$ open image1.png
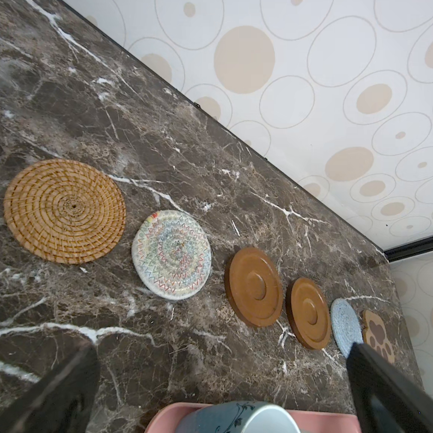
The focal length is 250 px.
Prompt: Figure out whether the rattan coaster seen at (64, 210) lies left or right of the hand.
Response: Left.

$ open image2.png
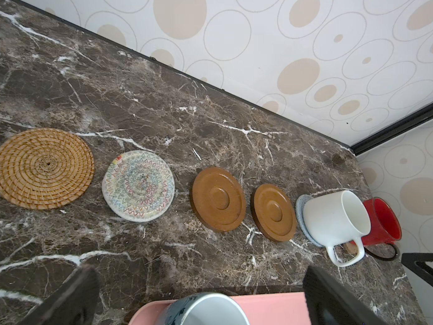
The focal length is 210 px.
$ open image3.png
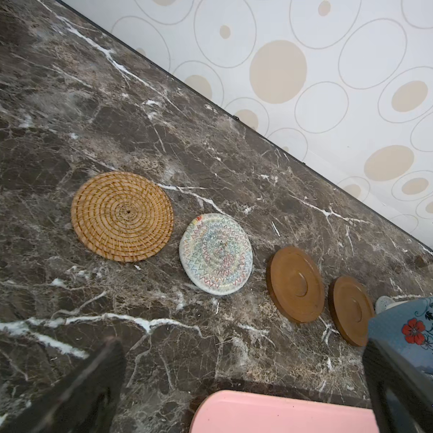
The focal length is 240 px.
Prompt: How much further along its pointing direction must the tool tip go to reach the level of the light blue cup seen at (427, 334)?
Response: 0.117 m.

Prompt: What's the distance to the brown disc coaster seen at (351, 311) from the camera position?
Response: 0.417 m.

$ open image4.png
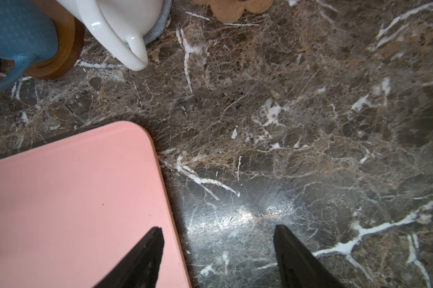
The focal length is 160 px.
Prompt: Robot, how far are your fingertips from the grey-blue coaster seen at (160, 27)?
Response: 0.207 m.

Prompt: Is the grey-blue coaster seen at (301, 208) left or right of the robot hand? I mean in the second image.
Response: Right.

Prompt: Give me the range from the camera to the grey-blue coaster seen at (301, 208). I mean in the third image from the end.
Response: 0.467 m.

